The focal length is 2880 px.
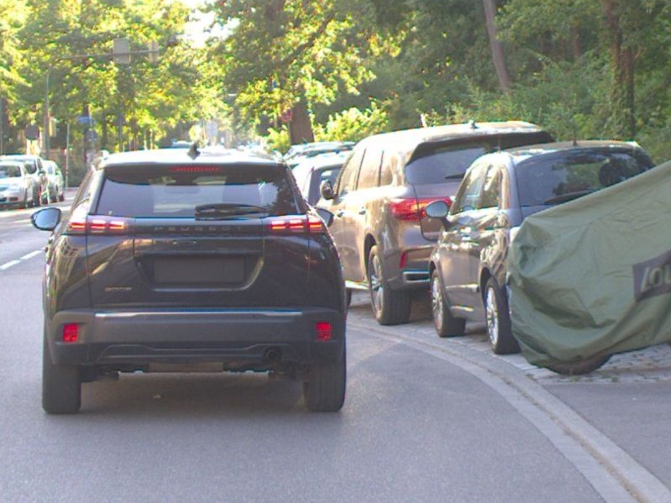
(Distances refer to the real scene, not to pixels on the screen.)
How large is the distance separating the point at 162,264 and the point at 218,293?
0.35m

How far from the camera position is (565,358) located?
61.7ft

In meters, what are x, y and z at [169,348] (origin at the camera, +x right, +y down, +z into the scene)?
(-0.91, 0.53, 15.74)

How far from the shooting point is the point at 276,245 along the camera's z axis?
15.9 meters

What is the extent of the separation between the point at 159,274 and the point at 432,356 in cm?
606

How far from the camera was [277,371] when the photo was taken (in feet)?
52.2

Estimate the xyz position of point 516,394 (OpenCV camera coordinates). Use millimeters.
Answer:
(1154, 902, 18357)

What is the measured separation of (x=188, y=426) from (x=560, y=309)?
11.4ft

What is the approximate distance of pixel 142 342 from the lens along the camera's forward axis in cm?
1585

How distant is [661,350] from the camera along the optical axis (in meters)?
18.6

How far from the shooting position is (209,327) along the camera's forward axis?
51.7 feet

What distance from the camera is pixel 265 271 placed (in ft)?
52.0

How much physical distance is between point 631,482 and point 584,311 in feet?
16.4

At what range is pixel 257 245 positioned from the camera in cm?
1588

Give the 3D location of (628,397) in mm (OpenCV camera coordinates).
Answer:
(1783, 885, 17536)

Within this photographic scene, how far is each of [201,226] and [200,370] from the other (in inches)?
31.5

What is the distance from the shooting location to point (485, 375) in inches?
780

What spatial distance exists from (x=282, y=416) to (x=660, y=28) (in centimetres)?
1735
